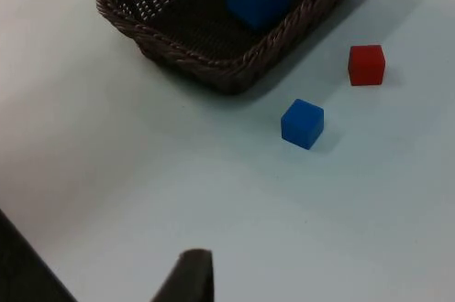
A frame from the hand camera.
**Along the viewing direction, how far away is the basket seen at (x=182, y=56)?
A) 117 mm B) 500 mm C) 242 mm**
B

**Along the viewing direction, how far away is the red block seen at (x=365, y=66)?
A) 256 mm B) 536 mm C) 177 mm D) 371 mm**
B

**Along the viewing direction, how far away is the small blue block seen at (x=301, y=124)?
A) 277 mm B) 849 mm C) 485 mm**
C

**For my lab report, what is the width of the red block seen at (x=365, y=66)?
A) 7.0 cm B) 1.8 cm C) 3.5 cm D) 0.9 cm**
C

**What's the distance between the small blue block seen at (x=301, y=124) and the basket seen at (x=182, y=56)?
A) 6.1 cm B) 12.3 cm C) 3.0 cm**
B

